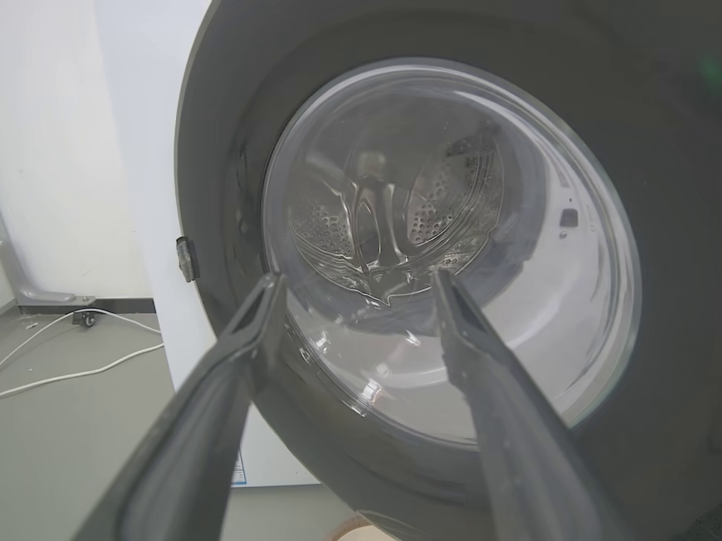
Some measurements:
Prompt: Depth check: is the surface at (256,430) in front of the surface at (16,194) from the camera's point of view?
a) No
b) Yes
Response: b

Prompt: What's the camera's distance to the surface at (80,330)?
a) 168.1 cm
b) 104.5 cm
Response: b

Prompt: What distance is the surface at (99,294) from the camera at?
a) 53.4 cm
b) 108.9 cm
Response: b

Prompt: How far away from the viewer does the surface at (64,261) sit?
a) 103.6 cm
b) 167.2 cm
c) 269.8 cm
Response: a

